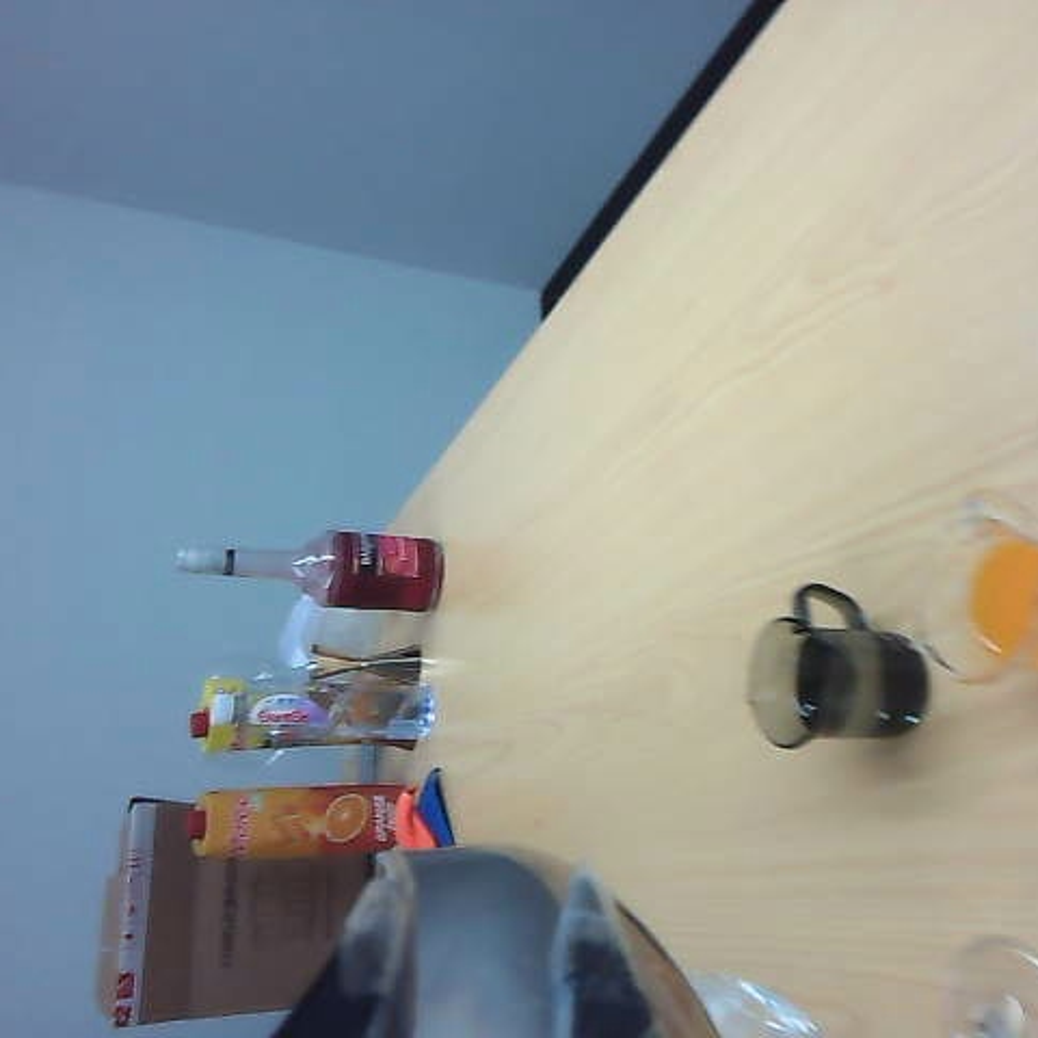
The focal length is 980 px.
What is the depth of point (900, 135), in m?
0.51
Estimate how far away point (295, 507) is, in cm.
244.8
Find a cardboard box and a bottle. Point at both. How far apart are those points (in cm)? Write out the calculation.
Cardboard box: at (206, 935), depth ≈ 121.9 cm
Bottle: at (360, 571), depth ≈ 113.5 cm
Offset across the image ≈ 49.7 cm
Depth offset = 121.9 − 113.5 = 8.4 cm
Straight-line distance = √(offset across the image² + depth offset²) = √(49.7² + 8.4²) = 50.4 cm
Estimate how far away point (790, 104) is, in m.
0.60
